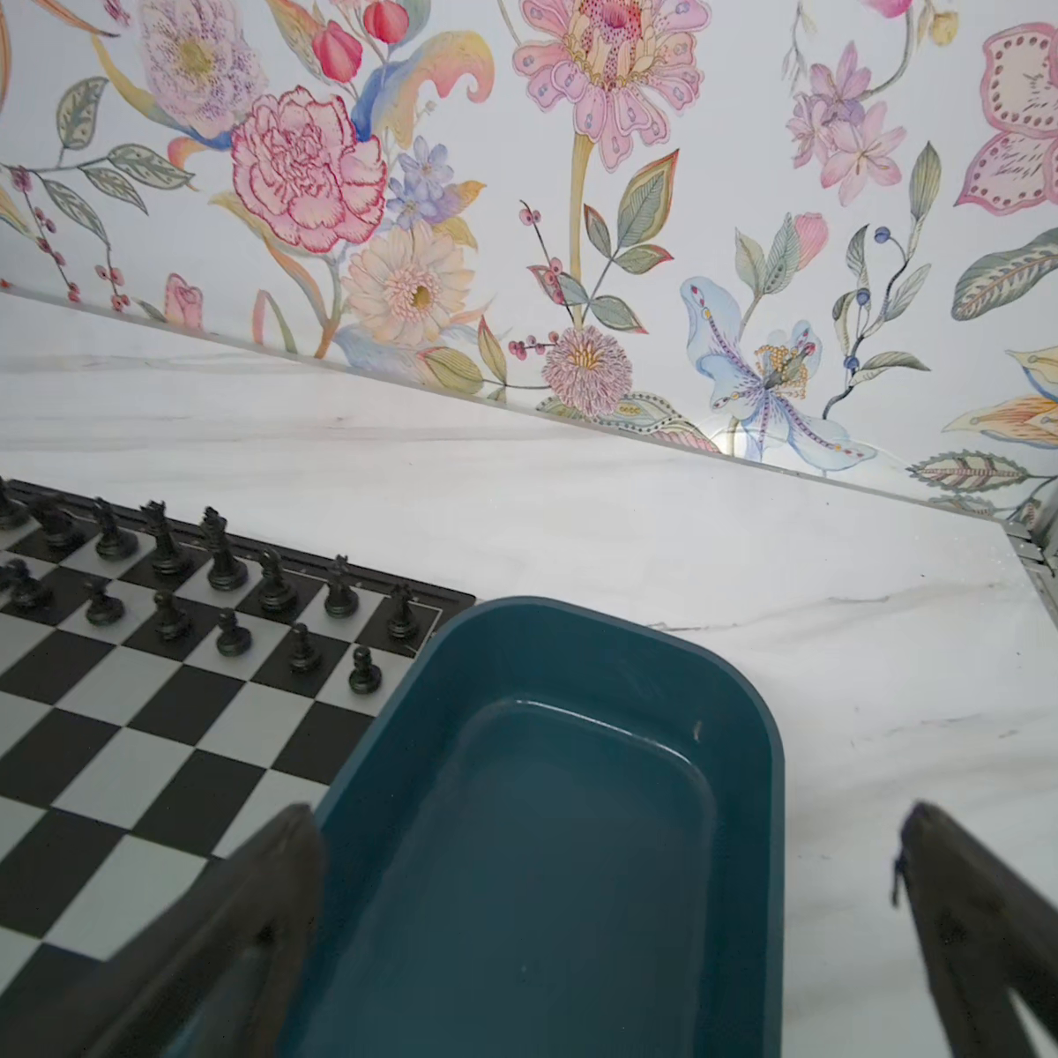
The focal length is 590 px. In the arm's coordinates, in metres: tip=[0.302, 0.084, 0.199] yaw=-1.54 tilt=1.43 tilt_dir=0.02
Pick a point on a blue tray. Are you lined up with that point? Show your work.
Blue tray: at (554, 806)
Where the gripper would land if lowered straight down: below the picture
Error right in the picture ≈ 0.000 m
Error up in the picture ≈ 0.104 m
Picture right, in the arm's axes = (cos(yaw), sin(yaw)) = (cos(-1.54), sin(-1.54)) = (0.031, -1.000)
Picture up, in the arm's axes = (-sin(yaw), cos(yaw)) = (1.000, 0.031)
Move = error right * picture right + error up * picture up = 0.000 * (0.031, -1.000) + 0.104 * (1.000, 0.031) = (0.104, 0.003) m
New position = tip + move = (0.302, 0.084) + (0.104, 0.003) = (0.406, 0.087) m
Length of the move = sqrt(0.104^2 + 0.003^2) = 0.104 m
Lined up (within 0.02 m)? 0.104 >= 0.02, so no
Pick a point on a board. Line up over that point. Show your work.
Board: at (31, 765)
Where the gripper would land if lowered straight down: below the picture
Error right in the picture ≈ -0.223 m
Error up in the picture ≈ 0.098 m
Picture right, in the arm's axes = (cos(yaw), sin(yaw)) = (cos(-1.54), sin(-1.54)) = (0.031, -1.000)
Picture up, in the arm's axes = (-sin(yaw), cos(yaw)) = (1.000, 0.031)
Move = error right * picture right + error up * picture up = -0.223 * (0.031, -1.000) + 0.098 * (1.000, 0.031) = (0.091, 0.226) m
New position = tip + move = (0.302, 0.084) + (0.091, 0.226) = (0.393, 0.310) m
Length of the move = sqrt(0.091^2 + 0.226^2) = 0.244 m
Lined up before moving (within 0.02 m)? 0.244 >= 0.02, so no
